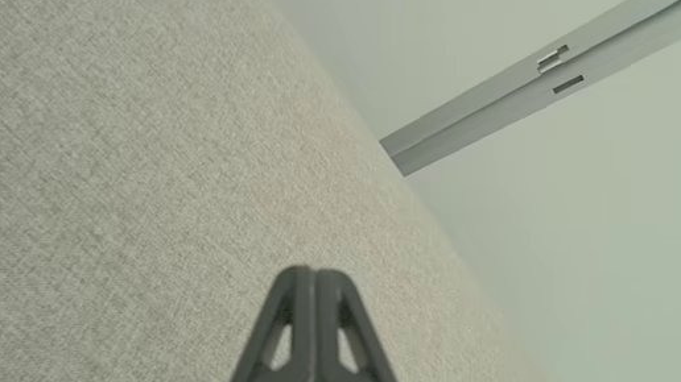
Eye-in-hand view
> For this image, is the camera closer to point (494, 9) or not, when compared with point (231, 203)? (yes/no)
No
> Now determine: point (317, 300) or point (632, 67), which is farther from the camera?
Point (632, 67)
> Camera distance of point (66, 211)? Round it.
19 cm
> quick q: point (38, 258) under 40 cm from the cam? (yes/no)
Yes
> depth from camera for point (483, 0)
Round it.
72 cm
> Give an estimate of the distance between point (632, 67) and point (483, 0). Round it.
19 cm
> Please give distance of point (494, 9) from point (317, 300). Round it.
68 cm
